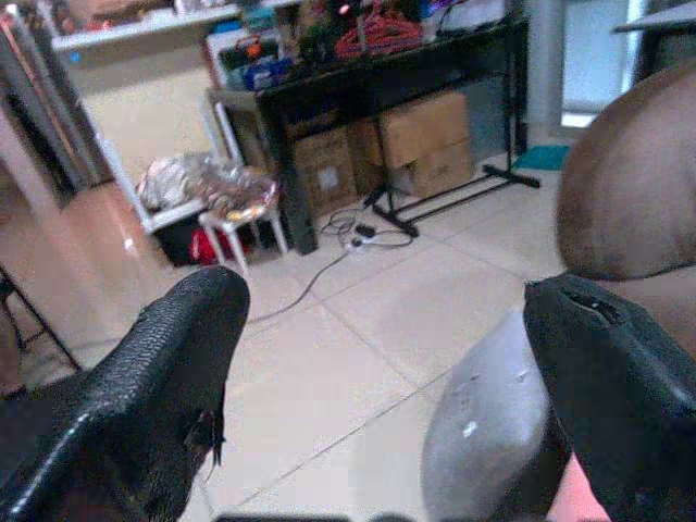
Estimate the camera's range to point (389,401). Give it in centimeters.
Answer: 113.4 centimeters
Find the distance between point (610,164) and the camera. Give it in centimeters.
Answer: 73.5 centimeters
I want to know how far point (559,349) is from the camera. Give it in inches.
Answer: 3.4 inches
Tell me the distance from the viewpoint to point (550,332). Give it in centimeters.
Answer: 9.1 centimeters
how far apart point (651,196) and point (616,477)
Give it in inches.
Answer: 32.2 inches
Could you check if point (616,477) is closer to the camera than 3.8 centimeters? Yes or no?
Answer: No
